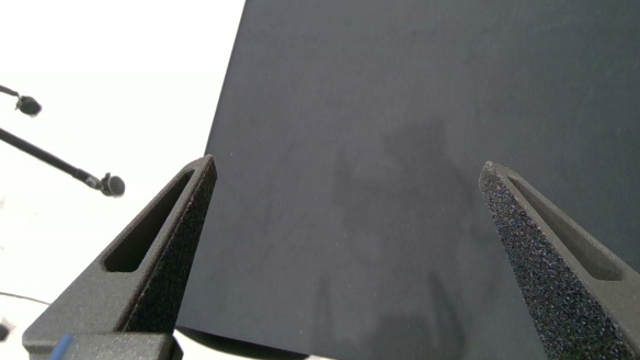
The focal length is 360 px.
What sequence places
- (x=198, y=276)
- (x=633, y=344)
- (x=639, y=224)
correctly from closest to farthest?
(x=633, y=344), (x=639, y=224), (x=198, y=276)

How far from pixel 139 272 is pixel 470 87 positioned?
1.203 feet

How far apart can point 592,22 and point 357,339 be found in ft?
1.264

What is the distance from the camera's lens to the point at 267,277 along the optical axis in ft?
1.170

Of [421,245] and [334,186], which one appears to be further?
[334,186]

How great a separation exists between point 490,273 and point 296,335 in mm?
184

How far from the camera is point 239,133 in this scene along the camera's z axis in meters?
0.415

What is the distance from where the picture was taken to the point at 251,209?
38.3 cm

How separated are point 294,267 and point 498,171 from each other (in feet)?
0.878

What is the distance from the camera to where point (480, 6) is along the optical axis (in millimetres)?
389

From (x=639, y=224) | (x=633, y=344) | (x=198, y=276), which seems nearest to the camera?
(x=633, y=344)

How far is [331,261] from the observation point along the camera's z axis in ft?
1.136

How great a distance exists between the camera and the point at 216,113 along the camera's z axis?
1.419 ft

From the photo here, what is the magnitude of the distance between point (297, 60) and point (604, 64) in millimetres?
314

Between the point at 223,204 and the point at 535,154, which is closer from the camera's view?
the point at 535,154

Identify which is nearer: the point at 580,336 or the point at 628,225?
the point at 580,336

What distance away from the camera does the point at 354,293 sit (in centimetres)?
33.2

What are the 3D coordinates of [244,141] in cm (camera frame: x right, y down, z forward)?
(-8.7, -4.5, 41.0)

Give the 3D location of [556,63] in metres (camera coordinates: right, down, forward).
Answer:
(0.234, -0.116, 0.351)

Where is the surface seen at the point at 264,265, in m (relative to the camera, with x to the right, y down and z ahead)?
(-0.056, 0.086, 0.361)

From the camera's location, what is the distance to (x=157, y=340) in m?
0.062

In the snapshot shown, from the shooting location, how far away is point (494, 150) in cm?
34.0

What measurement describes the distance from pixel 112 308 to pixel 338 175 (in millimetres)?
310
